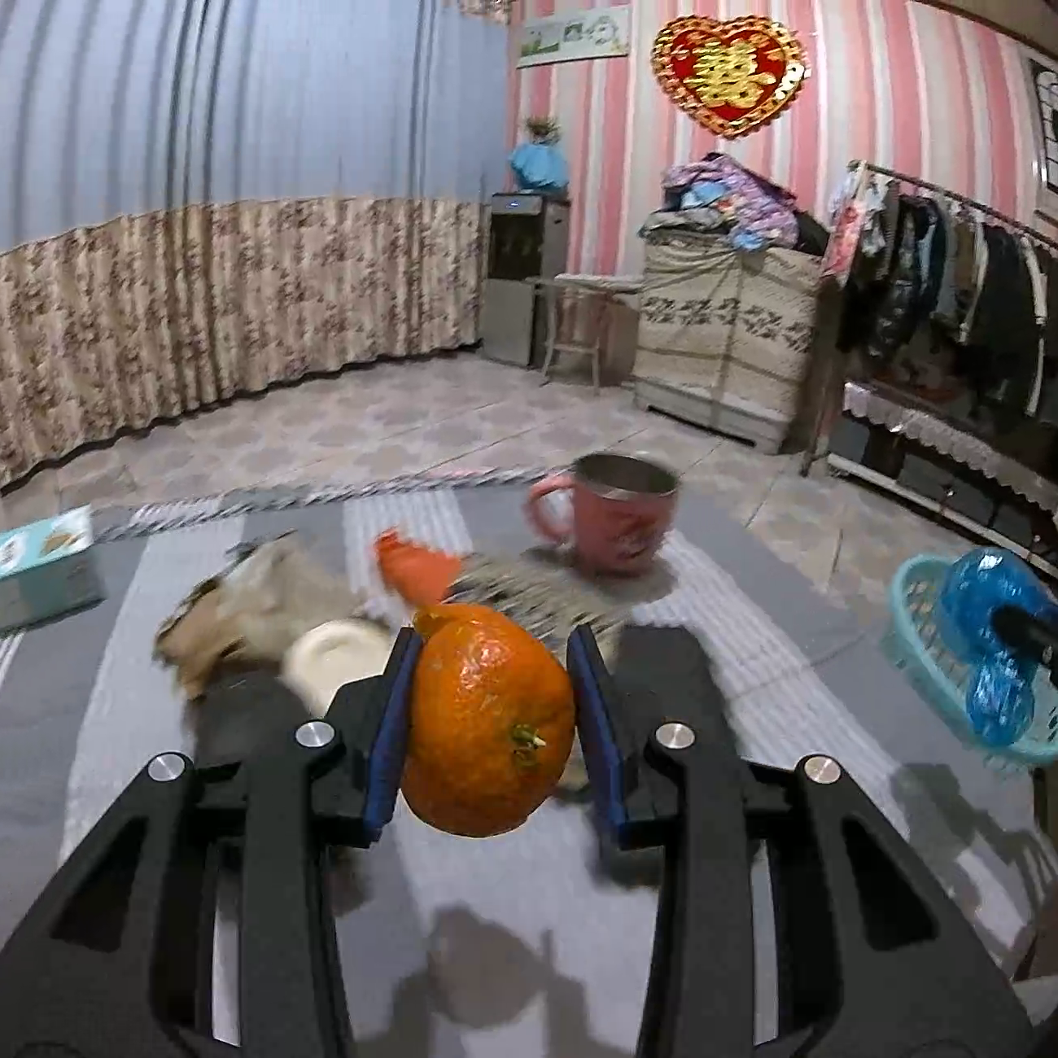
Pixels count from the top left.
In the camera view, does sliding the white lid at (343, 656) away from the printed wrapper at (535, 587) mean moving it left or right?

left

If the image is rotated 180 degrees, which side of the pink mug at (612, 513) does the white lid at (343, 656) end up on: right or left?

right

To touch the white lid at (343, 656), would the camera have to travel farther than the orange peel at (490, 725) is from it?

yes

